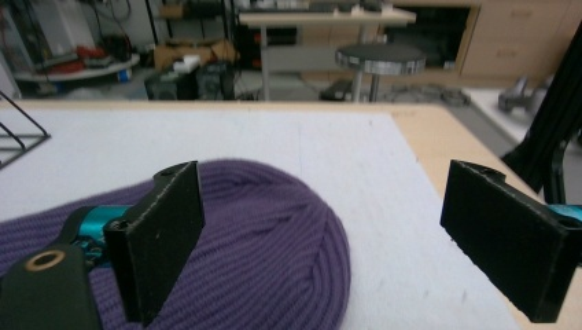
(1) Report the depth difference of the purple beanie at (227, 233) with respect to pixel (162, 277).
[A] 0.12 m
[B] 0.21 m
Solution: A
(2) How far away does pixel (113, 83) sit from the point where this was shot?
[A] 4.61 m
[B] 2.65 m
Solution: B
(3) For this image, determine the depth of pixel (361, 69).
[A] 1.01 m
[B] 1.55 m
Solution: A
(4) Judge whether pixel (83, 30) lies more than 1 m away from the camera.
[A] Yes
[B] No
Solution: A
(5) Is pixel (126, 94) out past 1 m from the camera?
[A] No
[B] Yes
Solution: B
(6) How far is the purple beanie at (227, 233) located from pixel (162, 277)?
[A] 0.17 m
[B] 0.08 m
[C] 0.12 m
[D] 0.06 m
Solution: C
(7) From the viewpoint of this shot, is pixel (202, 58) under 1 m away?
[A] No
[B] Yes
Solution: A
